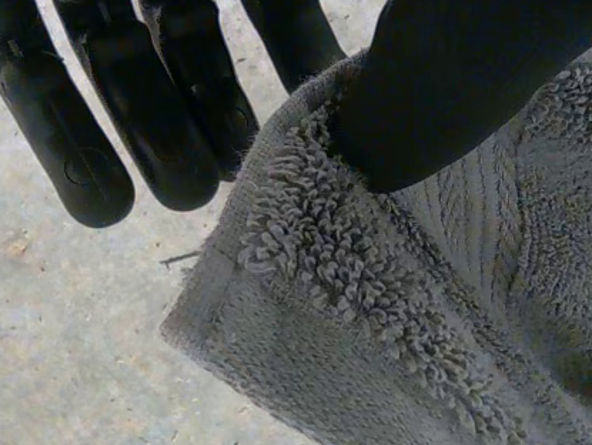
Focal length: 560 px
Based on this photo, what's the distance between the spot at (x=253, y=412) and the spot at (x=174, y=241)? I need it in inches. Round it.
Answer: My estimate is 8 inches.
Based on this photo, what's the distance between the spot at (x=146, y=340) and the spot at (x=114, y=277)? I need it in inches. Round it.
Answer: My estimate is 3 inches.
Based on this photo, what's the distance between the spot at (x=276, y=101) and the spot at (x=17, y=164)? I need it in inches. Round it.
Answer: My estimate is 12 inches.
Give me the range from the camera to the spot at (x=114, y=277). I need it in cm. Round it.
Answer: About 59 centimeters.
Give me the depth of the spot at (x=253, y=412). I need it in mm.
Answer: Somewhere near 604 millimeters.
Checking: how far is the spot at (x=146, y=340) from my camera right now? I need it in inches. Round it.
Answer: About 23 inches from the camera.
